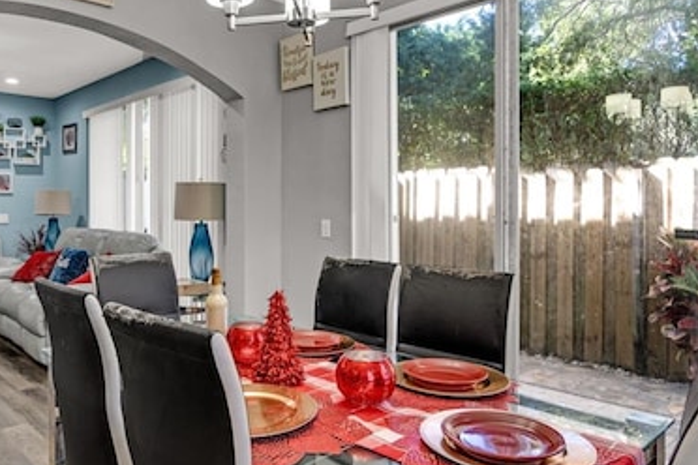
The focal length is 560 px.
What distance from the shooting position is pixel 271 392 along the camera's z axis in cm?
144

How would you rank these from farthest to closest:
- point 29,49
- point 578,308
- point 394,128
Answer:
point 29,49, point 394,128, point 578,308

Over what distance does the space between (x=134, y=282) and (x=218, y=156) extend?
8.06 feet

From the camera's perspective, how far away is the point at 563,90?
9.00 ft

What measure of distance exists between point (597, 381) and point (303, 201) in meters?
1.93

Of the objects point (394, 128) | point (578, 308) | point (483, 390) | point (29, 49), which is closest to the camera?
point (483, 390)

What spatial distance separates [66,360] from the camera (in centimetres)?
150

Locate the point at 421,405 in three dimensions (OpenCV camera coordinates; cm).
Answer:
(17, 43, 148)

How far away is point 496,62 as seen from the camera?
113 inches

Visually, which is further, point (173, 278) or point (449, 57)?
point (449, 57)

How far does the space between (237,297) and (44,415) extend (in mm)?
1350

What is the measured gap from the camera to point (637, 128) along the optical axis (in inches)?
101

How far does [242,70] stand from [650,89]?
2.26 meters

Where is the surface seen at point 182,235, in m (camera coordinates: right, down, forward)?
(-1.54, 0.02, 4.96)

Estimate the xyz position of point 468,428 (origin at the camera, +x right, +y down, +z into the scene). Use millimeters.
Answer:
(245, 419, 1289)

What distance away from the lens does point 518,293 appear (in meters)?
2.91

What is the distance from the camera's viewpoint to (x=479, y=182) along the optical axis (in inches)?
119

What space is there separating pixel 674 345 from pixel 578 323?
368mm

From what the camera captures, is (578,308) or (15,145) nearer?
(578,308)

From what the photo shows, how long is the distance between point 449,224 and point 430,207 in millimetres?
150

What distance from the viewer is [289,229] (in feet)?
12.5

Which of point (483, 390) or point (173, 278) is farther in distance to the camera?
point (173, 278)

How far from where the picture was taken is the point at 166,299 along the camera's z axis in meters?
2.30
